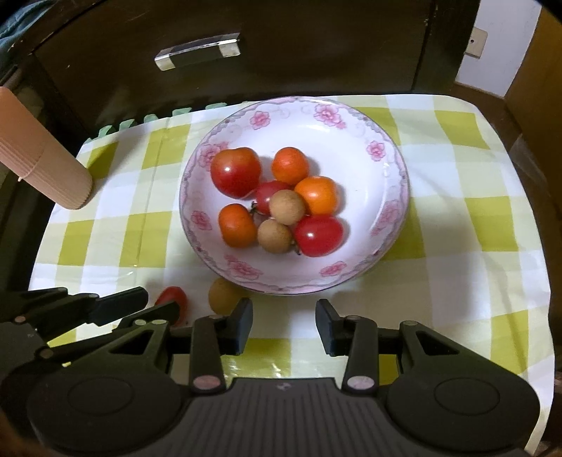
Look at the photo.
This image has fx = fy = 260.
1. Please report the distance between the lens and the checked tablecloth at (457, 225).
Roughly 8 in.
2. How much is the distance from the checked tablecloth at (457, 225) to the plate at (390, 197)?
They're about 3 in apart.
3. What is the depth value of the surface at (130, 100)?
It's roughly 10 in from the lens.
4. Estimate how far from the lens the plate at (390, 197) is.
Estimated at 7 in.
